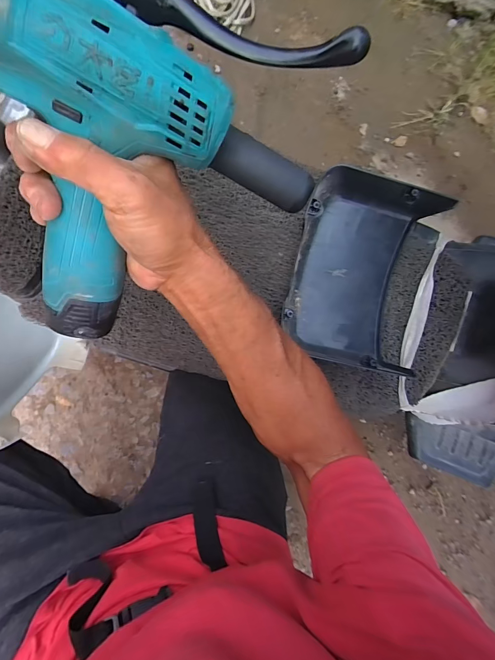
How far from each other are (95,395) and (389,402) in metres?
0.676

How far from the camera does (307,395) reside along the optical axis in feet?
1.006

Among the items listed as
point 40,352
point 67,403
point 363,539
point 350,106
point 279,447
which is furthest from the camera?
point 350,106

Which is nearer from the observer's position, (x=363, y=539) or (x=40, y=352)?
(x=363, y=539)

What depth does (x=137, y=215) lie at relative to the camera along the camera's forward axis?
0.636 feet

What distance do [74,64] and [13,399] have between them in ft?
1.875

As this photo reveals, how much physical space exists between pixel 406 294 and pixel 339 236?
12.0 centimetres

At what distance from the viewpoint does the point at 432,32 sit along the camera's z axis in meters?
1.098

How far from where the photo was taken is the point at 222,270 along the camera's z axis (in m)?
0.246

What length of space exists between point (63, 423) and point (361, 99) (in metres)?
1.240

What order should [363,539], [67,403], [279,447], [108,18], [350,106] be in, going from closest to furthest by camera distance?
[108,18], [363,539], [279,447], [67,403], [350,106]

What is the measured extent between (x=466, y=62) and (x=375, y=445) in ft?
4.169

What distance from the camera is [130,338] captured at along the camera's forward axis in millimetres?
443

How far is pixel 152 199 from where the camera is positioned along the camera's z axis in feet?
0.639

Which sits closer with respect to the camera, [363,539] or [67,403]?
[363,539]

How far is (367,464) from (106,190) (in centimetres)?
30.0

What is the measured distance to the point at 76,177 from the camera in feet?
0.595

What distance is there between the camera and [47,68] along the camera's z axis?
163 mm

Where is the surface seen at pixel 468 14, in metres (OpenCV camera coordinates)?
(0.719, -1.027, 1.098)

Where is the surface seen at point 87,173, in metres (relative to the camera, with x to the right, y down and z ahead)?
(-0.085, -0.084, 0.180)

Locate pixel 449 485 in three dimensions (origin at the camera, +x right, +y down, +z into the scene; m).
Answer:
(0.497, 0.381, 0.830)

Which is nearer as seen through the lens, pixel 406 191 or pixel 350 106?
pixel 406 191

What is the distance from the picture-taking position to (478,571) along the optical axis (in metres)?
0.808
